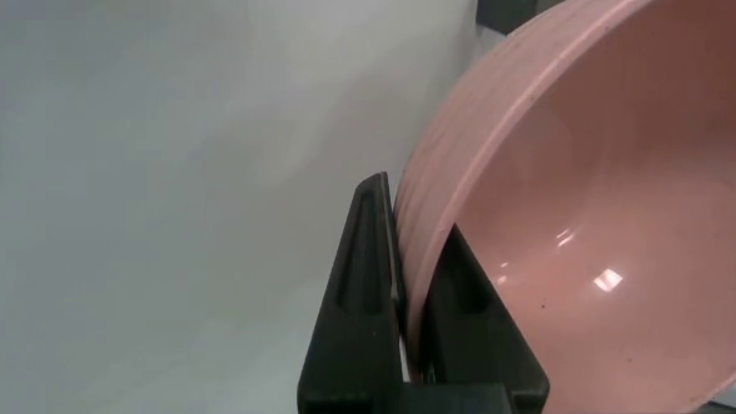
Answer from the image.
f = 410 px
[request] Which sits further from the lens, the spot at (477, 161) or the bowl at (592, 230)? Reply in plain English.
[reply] Comparing how far the bowl at (592, 230) and the spot at (477, 161) are from the camera, the farther is the bowl at (592, 230).
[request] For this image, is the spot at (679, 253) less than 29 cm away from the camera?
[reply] Yep
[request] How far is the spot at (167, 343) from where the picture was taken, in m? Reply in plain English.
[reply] Looking through the camera, the spot at (167, 343) is about 0.161 m away.
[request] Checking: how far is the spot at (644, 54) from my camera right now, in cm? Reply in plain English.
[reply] The spot at (644, 54) sits 11.1 cm from the camera.
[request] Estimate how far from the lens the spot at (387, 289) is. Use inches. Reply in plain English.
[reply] The camera is separated from the spot at (387, 289) by 3.1 in.
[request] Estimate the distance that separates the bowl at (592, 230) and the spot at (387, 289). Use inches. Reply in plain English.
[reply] distance from the bowl at (592, 230) to the spot at (387, 289) is roughly 4.4 in
